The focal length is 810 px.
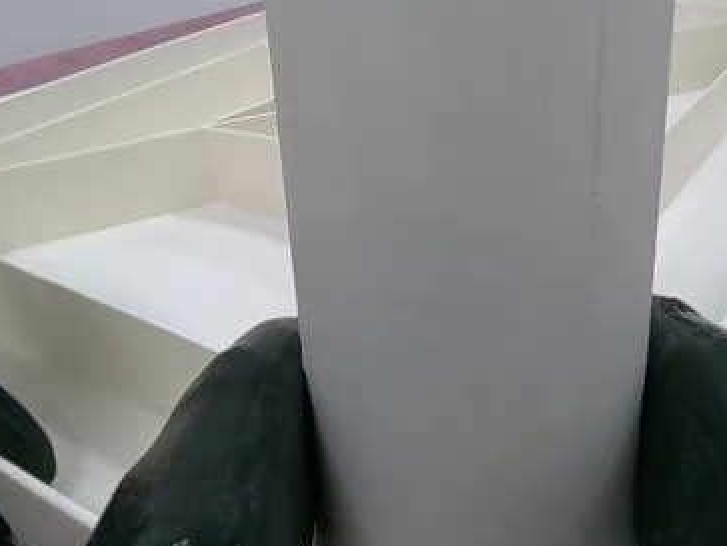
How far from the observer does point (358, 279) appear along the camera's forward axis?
0.073m

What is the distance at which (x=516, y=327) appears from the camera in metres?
0.070

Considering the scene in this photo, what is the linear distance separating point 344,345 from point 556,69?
31 mm

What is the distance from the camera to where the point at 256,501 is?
6.4 centimetres

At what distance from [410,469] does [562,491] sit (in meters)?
0.015

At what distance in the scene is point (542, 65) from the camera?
0.065 meters

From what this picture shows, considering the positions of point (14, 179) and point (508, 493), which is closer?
point (508, 493)

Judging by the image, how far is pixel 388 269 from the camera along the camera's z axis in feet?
0.234

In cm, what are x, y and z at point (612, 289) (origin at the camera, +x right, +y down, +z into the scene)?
(2.3, 0.1, 7.2)

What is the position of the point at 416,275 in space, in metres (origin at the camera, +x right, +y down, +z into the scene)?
(0.005, 0.000, 0.070)

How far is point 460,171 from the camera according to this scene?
0.067m

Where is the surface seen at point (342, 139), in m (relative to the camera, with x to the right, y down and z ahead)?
(-0.002, -0.012, 0.070)

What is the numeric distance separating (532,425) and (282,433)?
0.075 feet

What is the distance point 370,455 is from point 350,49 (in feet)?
0.124

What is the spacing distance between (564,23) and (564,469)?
0.040 meters

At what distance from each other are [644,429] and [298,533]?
0.115 ft

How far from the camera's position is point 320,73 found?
0.229ft

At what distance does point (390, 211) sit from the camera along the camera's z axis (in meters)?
0.070

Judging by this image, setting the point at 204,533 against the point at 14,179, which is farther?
the point at 14,179

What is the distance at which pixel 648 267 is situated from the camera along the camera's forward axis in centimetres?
7.5

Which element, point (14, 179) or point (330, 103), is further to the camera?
point (14, 179)
